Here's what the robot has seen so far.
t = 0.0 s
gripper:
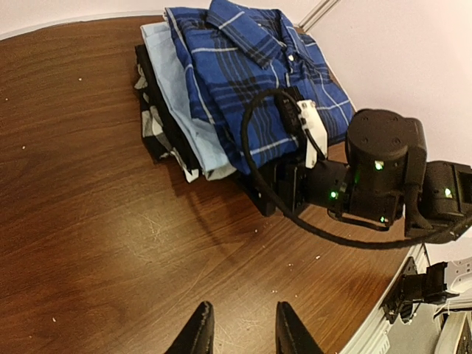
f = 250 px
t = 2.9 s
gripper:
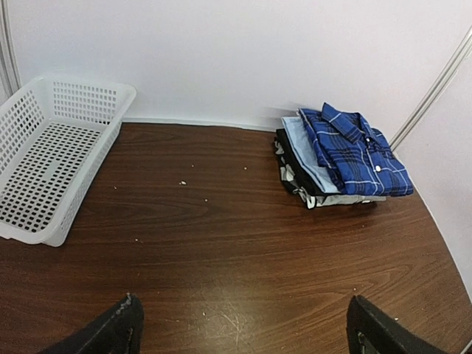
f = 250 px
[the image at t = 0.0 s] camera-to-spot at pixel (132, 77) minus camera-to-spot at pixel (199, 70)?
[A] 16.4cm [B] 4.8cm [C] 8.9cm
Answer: [C] 8.9cm
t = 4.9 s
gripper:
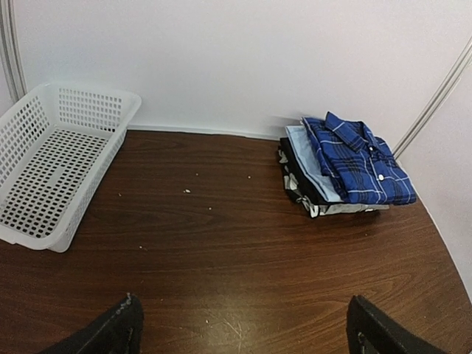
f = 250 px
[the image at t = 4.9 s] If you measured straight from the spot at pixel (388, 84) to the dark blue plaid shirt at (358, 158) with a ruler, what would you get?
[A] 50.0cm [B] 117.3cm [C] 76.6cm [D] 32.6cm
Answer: [D] 32.6cm
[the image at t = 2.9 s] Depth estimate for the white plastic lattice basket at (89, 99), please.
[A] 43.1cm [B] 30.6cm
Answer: [A] 43.1cm
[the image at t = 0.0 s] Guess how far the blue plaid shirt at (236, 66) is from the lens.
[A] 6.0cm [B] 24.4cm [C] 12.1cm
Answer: [B] 24.4cm
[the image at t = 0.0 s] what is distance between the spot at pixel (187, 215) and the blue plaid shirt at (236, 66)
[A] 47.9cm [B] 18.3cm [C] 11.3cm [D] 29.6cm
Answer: [B] 18.3cm
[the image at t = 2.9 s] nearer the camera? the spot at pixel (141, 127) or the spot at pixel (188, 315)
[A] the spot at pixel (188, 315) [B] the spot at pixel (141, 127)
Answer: [A] the spot at pixel (188, 315)
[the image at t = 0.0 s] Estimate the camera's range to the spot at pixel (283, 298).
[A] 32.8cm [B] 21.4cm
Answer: [A] 32.8cm
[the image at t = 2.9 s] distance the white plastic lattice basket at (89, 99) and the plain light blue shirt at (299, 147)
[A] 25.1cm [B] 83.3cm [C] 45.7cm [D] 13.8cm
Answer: [C] 45.7cm
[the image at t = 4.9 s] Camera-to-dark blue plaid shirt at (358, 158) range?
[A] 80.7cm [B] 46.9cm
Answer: [B] 46.9cm
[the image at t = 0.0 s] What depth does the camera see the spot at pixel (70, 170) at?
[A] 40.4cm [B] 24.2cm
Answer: [B] 24.2cm
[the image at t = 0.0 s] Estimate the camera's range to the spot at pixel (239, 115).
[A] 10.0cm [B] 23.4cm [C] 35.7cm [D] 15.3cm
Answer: [B] 23.4cm
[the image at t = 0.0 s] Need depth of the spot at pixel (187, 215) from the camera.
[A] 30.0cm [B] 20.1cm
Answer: [A] 30.0cm
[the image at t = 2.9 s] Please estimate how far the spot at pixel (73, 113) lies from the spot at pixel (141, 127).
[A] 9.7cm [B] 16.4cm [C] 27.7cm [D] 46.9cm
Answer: [B] 16.4cm
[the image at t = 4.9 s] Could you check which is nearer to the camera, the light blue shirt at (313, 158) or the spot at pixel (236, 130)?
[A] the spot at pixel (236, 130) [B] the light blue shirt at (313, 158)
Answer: [B] the light blue shirt at (313, 158)
